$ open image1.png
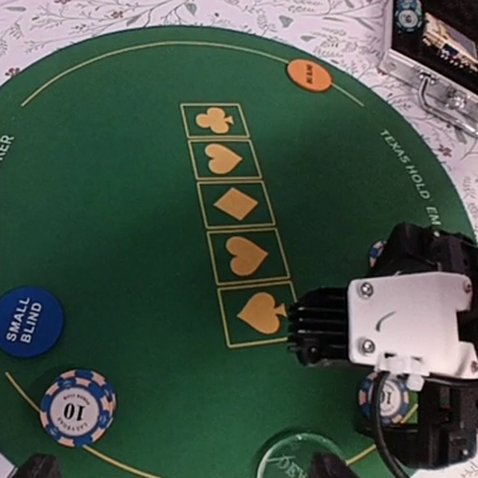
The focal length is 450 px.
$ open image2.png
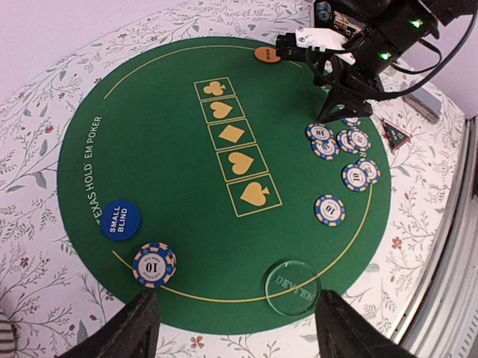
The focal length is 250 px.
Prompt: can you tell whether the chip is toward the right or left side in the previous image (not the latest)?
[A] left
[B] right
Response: [A]

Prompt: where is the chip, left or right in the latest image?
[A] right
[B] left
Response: [A]

